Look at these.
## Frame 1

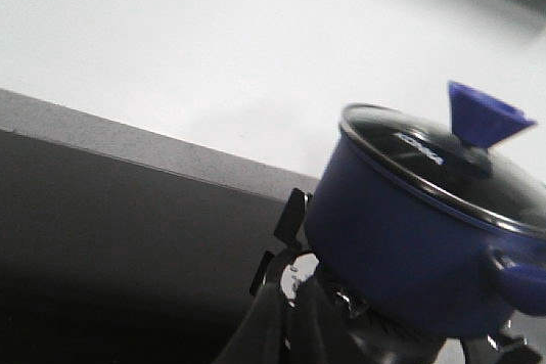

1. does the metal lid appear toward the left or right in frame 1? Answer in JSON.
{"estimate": "right"}
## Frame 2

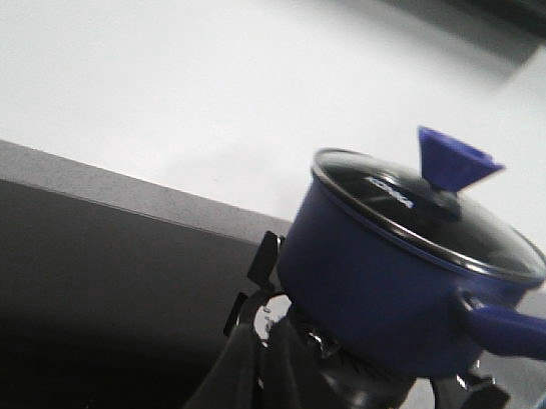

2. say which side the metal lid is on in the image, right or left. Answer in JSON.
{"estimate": "right"}
